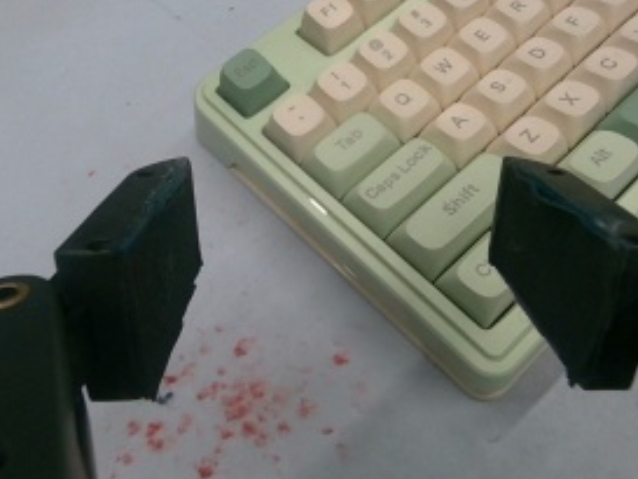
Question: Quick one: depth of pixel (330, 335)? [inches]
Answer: about 6.3 in

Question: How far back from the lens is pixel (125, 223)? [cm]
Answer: about 8.1 cm

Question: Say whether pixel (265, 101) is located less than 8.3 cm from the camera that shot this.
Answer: nope

